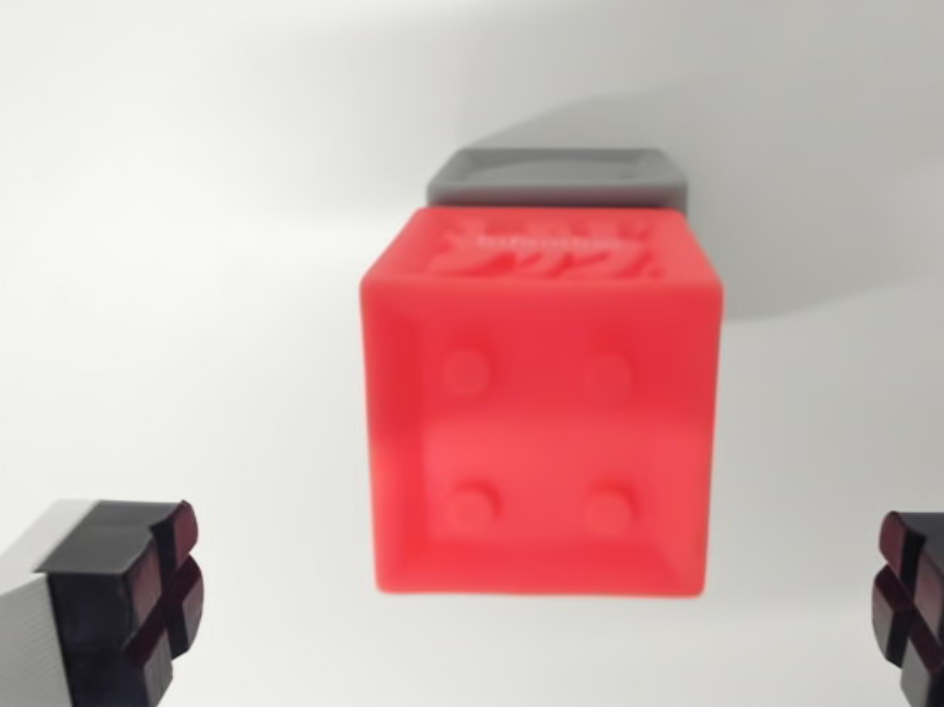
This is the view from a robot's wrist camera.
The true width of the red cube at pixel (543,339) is 5.3 cm.
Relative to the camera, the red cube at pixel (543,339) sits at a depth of 13.0 cm.
